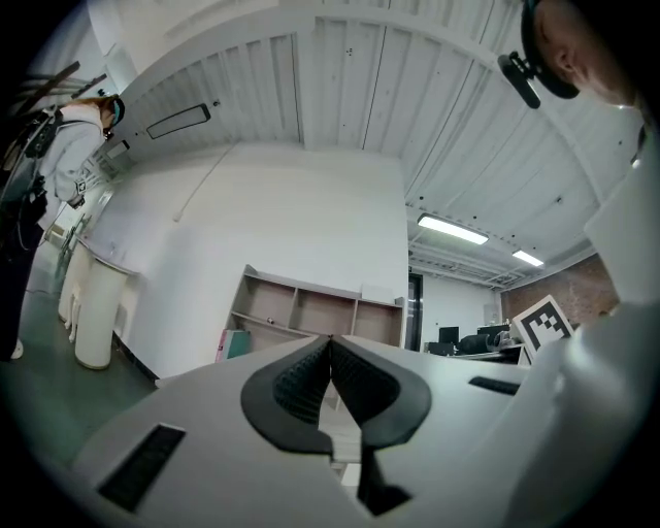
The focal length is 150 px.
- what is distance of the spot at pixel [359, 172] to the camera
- ~1.35 meters
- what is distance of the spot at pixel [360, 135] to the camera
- ~1.39 meters
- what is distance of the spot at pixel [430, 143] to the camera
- ~1.26 meters
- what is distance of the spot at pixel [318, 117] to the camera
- ~1.27 meters
